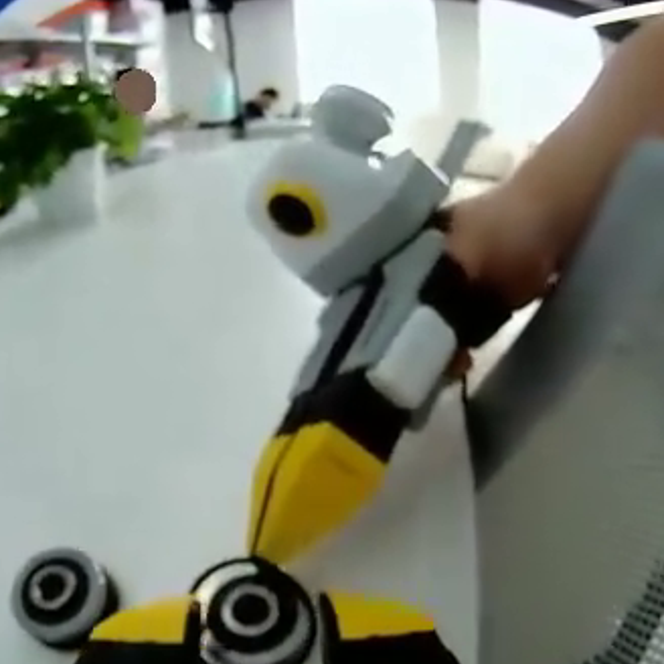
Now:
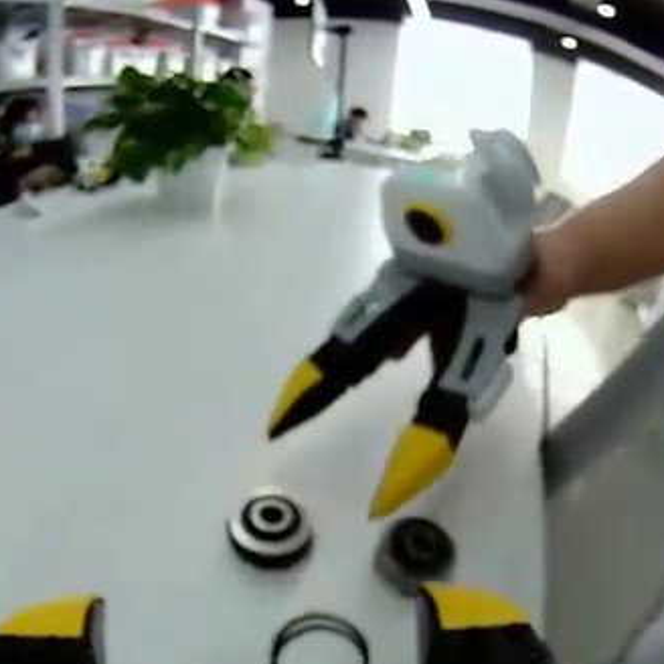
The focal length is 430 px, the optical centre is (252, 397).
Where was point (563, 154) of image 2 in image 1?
[479, 95]
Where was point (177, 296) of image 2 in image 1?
[31, 321]
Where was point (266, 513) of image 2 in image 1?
[53, 583]
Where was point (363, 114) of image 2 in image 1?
[273, 92]
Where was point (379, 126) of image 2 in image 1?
[288, 100]
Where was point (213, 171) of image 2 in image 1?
[88, 176]
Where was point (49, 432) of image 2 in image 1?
out of view
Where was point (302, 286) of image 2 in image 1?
[167, 276]
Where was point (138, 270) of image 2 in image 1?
[3, 300]
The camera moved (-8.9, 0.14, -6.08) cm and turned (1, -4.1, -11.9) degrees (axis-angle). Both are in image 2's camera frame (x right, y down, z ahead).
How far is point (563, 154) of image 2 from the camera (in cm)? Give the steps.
Same point in image 1: (479, 95)
Lens distortion: too large to triangulate
Depth ~ 347.1 cm
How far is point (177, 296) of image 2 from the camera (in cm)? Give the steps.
Same point in image 1: (31, 321)
Lens distortion: too large to triangulate
Depth ~ 45.6 cm
